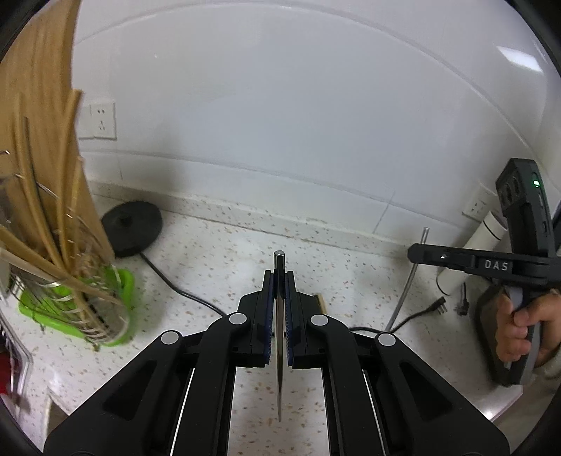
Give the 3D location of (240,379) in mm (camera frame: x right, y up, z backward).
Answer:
(-49, -201, -234)

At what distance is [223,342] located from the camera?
6.6 cm

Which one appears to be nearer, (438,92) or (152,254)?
(438,92)

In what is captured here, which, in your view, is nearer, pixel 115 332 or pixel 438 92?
pixel 115 332

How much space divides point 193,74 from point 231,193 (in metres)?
0.24

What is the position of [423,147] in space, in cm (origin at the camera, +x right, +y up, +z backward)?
(26.1, 14.4, -30.4)

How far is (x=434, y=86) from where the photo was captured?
0.745 ft

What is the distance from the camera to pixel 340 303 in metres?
0.35

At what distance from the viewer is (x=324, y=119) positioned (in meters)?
0.31

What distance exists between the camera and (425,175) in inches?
13.28

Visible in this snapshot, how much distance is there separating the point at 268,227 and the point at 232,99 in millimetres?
257

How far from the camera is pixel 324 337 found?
0.07 metres

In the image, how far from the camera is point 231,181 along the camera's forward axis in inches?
15.80

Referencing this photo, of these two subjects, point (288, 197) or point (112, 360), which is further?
point (288, 197)

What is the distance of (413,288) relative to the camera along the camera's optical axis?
0.40 m

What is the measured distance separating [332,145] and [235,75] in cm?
19.6

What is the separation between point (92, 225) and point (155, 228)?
0.19m
